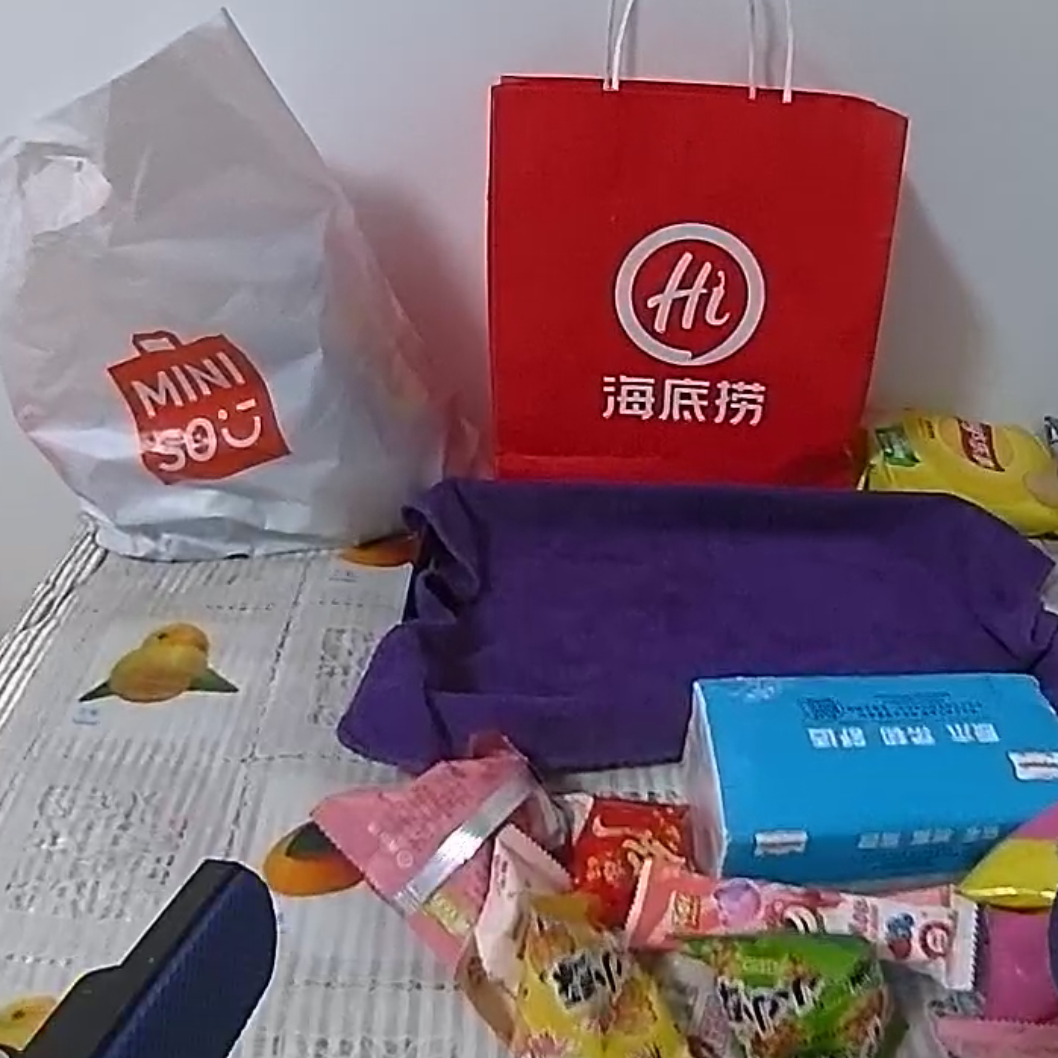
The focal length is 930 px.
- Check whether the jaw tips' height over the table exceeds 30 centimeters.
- No.
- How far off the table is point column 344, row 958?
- About 0.0 centimeters.
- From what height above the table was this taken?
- About 28.7 centimeters.
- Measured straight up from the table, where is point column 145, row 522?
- About 2.9 centimeters.
